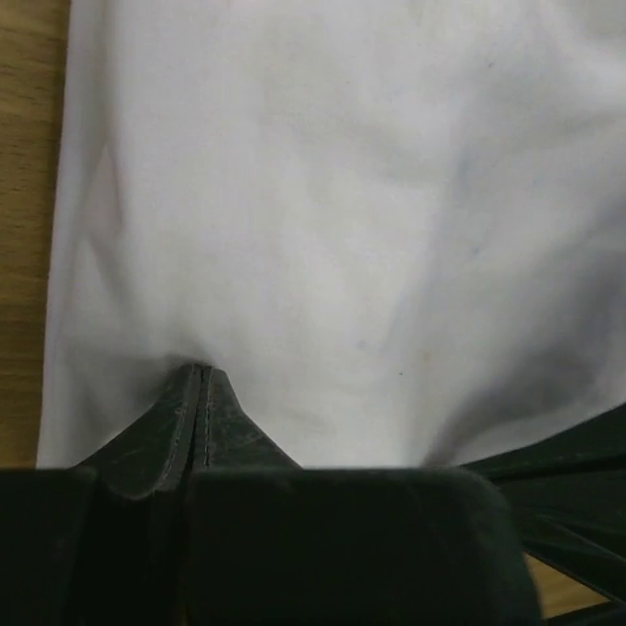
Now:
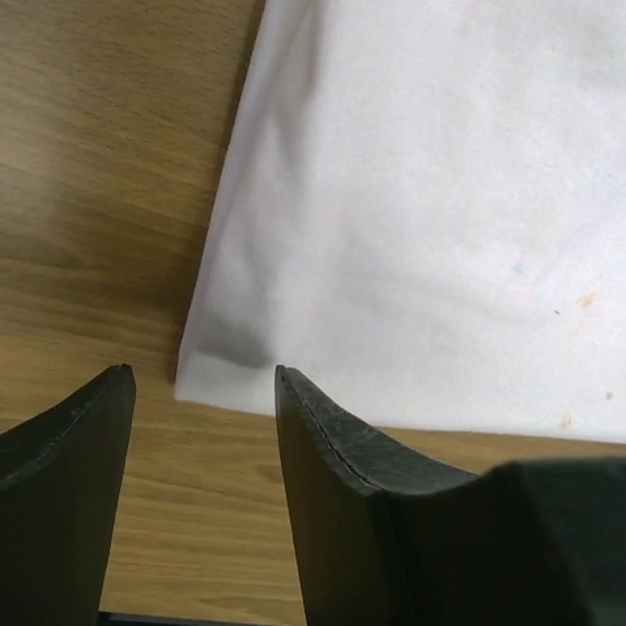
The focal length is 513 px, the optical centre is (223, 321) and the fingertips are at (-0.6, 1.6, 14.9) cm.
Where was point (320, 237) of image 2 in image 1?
[159, 346]
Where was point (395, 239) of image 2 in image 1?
[239, 339]
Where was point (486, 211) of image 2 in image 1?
[319, 297]
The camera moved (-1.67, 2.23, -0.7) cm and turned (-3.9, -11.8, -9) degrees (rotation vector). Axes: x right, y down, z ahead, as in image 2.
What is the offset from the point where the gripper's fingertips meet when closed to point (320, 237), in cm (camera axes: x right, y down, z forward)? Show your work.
Same point in image 1: (159, 346)
Lens distortion: small
With the camera's turn undone = (159, 346) rotated by (3.9, 11.8, 9) degrees = (264, 309)
Shift in y = 309 - 237 = 72 px
Pixels from centre = 309 - 321 = -12 px
Depth = (focal length * move down - pixels from centre * move ahead) / shift = (513 * 2.23 - (-12) * (-0.7)) / 72 = (1143.99 - 8.4) / 72 = 1135.59 / 72 = 15.8 cm
Right of the camera = (x - centre x) * depth / focal length = (320 - 223) * 15.8 / 513 = 3.0 cm
Down from the camera = (y - centre y) * depth / focal length = (237 - 321) * 15.8 / 513 = -2.6 cm
From the fingertips = (right, down, depth) - fingertips = (3.0, -2.6, 15.8) - (-0.6, 1.6, 14.9) = (3.6, -4.2, 0.9) cm
Between the fingers? no
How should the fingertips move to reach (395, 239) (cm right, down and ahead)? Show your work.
Same point in image 1: (239, 339)
Lens distortion: small
With the camera's turn undone = (239, 339) rotated by (3.9, 11.8, 9) degrees = (346, 315)
Shift in y = 315 - 239 = 76 px
Pixels from centre = 315 - 321 = -6 px
Depth = (focal length * move down - pixels from centre * move ahead) / shift = (513 * 2.23 - (-6) * (-0.7)) / 76 = (1143.99 - 4.2) / 76 = 1139.79 / 76 = 15.0 cm
Right of the camera = (x - centre x) * depth / focal length = (395 - 223) * 15.0 / 513 = 5.0 cm
Down from the camera = (y - centre y) * depth / focal length = (239 - 321) * 15.0 / 513 = -2.4 cm
From the fingertips = (right, down, depth) - fingertips = (5.0, -2.4, 15.0) - (-0.6, 1.6, 14.9) = (5.6, -4.0, 0.1) cm
Between the fingers? no
